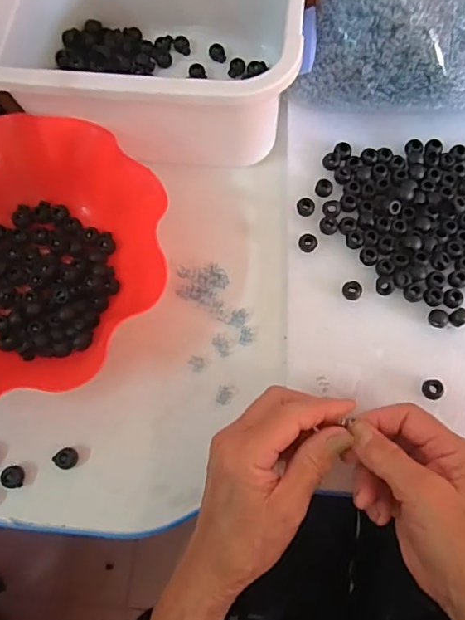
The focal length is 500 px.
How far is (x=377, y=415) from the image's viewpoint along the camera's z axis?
0.33 m

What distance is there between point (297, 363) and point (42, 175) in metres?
0.27

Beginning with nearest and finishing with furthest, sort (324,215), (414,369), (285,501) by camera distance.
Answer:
(285,501) → (414,369) → (324,215)

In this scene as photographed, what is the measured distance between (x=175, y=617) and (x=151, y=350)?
0.604 ft

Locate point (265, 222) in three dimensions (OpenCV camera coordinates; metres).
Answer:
(0.031, -0.078, 0.442)

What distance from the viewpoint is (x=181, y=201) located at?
461 millimetres

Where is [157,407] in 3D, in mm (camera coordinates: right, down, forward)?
(-57, 75, 398)

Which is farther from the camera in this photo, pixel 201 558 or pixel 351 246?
pixel 351 246

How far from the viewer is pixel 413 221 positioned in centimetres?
40.7

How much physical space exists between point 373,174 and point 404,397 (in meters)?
0.19

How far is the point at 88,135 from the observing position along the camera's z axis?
407 millimetres

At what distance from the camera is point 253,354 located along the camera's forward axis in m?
0.41

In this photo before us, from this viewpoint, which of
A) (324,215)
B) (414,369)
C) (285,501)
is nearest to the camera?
(285,501)

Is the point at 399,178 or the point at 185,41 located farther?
the point at 185,41

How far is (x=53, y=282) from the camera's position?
42.5 cm

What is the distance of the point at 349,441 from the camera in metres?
0.32

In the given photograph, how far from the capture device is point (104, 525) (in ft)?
1.25

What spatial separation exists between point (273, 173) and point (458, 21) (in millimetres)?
191

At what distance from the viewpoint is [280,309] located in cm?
41.2

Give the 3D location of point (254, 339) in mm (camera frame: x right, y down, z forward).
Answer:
(20, 23, 408)

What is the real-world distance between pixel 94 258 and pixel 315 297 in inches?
7.41

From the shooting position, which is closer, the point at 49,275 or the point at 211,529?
the point at 211,529

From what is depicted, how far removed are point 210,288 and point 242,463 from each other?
16.8 centimetres
